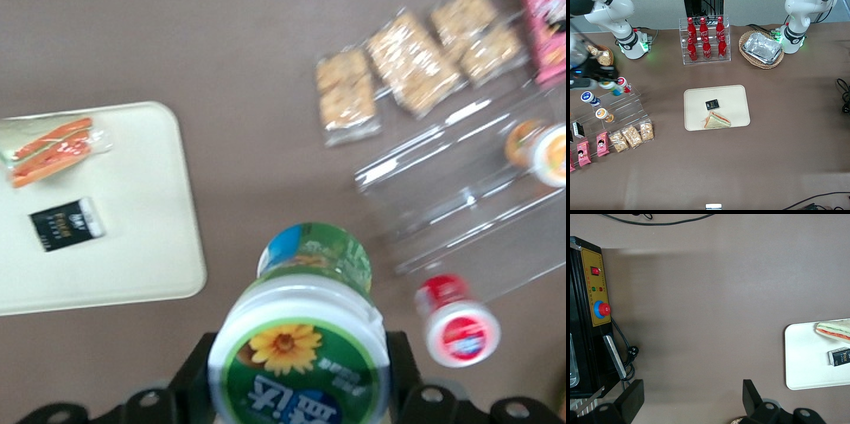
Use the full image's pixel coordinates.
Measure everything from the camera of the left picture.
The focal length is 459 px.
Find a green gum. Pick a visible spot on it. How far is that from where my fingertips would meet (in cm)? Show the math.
Where the fingertips would meet: at (307, 349), depth: about 15.5 cm
Green gum: at (298, 376), depth: about 12.9 cm
Ahead = object depth - fingertip depth = 12.9 - 15.5 = -2.6 cm
Right of the fingertips: about -0.1 cm
Down from the fingertips: about -0.1 cm
Distance = sqrt(ahead^2 + right^2 + down^2) = sqrt((-2.6)^2 + (-0.1)^2 + (-0.1)^2) = 2.6 cm
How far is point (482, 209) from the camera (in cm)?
60.3
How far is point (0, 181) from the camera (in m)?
0.61
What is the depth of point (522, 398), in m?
0.10
